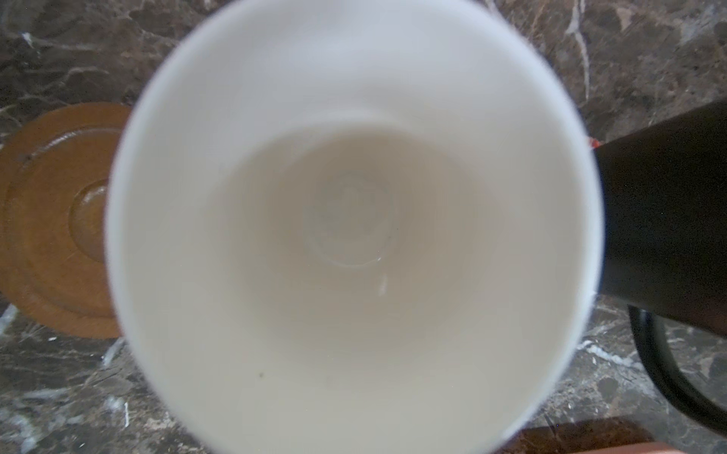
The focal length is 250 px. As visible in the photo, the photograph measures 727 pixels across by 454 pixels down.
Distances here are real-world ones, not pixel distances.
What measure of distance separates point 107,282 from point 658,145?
0.247m

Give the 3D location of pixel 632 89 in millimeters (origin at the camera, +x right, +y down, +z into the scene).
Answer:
(190, -90, 178)

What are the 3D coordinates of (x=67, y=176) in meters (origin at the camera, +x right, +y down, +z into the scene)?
(-0.145, -0.024, 0.126)

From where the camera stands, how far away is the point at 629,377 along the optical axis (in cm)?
18.1

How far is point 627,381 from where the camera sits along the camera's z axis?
0.593 feet

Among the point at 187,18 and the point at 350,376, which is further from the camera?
the point at 187,18

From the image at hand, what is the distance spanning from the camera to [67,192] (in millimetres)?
127

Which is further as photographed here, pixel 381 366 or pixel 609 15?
pixel 609 15

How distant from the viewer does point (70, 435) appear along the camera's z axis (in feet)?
0.446

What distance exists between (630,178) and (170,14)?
231mm

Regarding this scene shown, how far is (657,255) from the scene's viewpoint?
8.9 cm

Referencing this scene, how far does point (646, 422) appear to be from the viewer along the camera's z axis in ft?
0.602

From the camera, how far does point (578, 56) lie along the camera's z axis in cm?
17.3

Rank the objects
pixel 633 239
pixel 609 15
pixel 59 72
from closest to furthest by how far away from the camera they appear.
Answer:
1. pixel 633 239
2. pixel 59 72
3. pixel 609 15

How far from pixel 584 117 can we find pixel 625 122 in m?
0.032

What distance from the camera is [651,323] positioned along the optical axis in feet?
0.400

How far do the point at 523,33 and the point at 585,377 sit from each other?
0.726 feet
